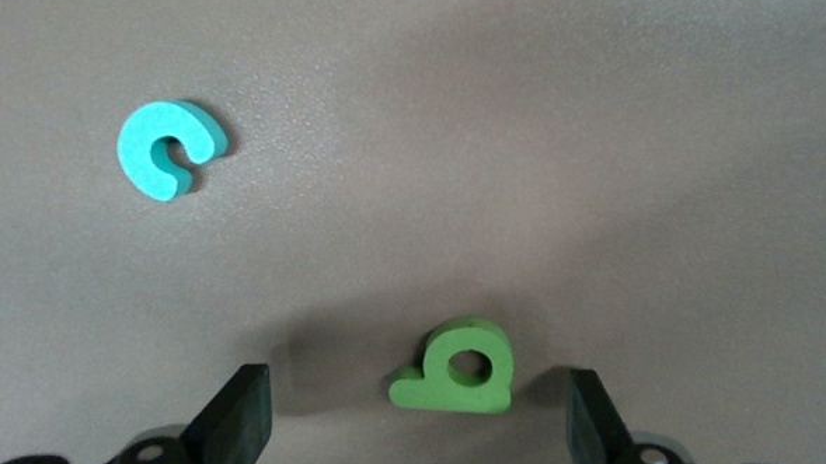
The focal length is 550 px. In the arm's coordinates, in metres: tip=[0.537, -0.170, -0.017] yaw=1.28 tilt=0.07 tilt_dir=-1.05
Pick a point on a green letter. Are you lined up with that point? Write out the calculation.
Green letter: pixel (456, 370)
Spot straight below the gripper: (419, 398)
Error right in the picture ≈ 0.012 m
Error up in the picture ≈ 0.015 m
Picture right, in the arm's axes = (cos(yaw), sin(yaw)) = (cos(1.28), sin(1.28)) = (0.287, 0.958)
Picture up, in the arm's axes = (-sin(yaw), cos(yaw)) = (-0.958, 0.287)
Move = error right × picture right + error up × picture up = 0.012 × (0.287, 0.958) + 0.015 × (-0.958, 0.287) = (-0.011, 0.016) m
New position = tip + move = (0.537, -0.170) + (-0.011, 0.016) = (0.526, -0.154) m
Distance to move = √((-0.011)² + 0.016²) = 0.019 m
Lined up (within 0.02 m)? 0.019 < 0.02, so yes
